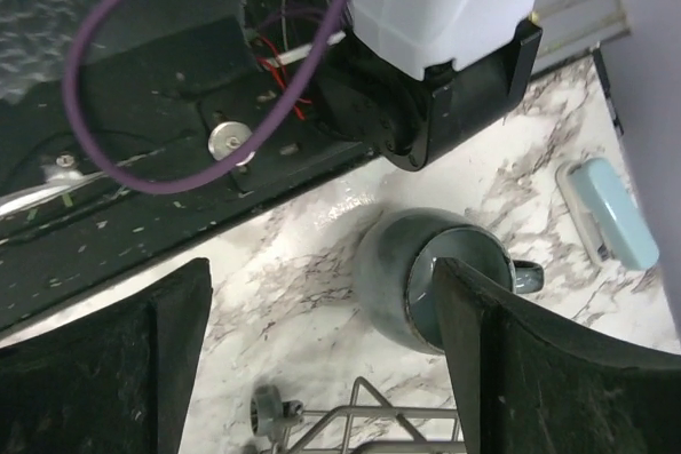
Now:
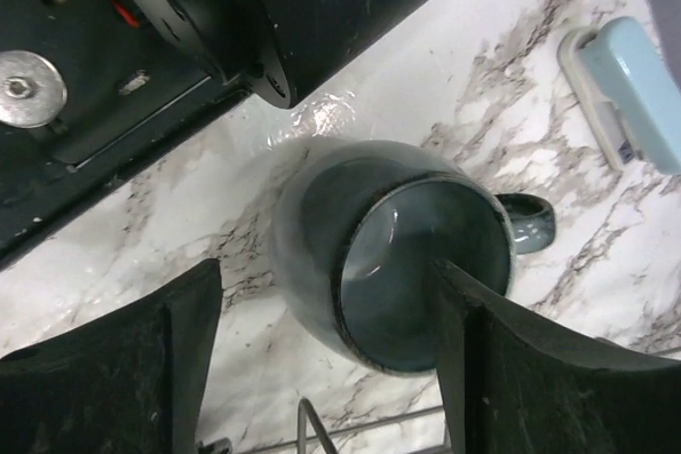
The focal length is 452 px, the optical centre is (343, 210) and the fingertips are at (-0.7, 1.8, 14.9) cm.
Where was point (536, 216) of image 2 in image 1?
[531, 269]
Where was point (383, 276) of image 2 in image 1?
[429, 299]
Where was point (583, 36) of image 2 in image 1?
[572, 166]
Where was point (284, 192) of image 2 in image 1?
[366, 234]
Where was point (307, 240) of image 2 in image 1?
[390, 254]
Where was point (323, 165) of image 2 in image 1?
[397, 217]
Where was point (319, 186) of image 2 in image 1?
[396, 227]
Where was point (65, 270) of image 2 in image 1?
[221, 259]
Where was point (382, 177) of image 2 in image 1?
[437, 224]
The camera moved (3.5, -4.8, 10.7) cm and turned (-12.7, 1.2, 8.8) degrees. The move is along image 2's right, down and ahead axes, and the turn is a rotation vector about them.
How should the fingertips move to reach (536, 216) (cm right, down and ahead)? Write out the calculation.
In image 1: (531, 269)
Lens distortion: small
With the camera's turn undone = (531, 269) rotated by (12.7, -1.2, -8.8) degrees = (520, 140)
Parallax in y = 140 - 216 = -76 px
Pixels from centre = 140 - 210 = -70 px
Depth = (focal length * move down - pixels from centre * move ahead) / parallax = (452 * (-4.8) - (-70) * 10.7) / (-76) = (-2169.6 - (-749)) / (-76) = -1420.6 / (-76) = 18.7 cm
Right of the camera = (x - centre x) * depth / focal length = (536 - 343) * 18.7 / 452 = 8.0 cm
Down from the camera = (y - centre y) * depth / focal length = (216 - 210) * 18.7 / 452 = 0.2 cm
From the fingertips = (right, down, depth) - fingertips = (8.0, 0.2, 18.7) - (-0.7, 1.8, 14.9) = (8.7, -1.6, 3.8) cm
Between the fingers? no
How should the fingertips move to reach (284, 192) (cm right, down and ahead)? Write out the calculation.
In image 1: (366, 234)
Lens distortion: small
With the camera's turn undone = (366, 234) rotated by (12.7, -1.2, -8.8) degrees = (352, 130)
Parallax in x = 352 - 284 = 68 px
Pixels from centre = 352 - 343 = 9 px
Depth = (focal length * move right - pixels from centre * move ahead) / parallax = (452 * 3.5 - 9 * 10.7) / 68 = (1582 - 96.3) / 68 = 1485.7 / 68 = 21.8 cm
Right of the camera = (x - centre x) * depth / focal length = (284 - 343) * 21.8 / 452 = -2.8 cm
Down from the camera = (y - centre y) * depth / focal length = (192 - 210) * 21.8 / 452 = -0.9 cm
From the fingertips = (right, down, depth) - fingertips = (-2.8, -0.9, 21.8) - (-0.7, 1.8, 14.9) = (-2.1, -2.7, 6.9) cm
Between the fingers? no
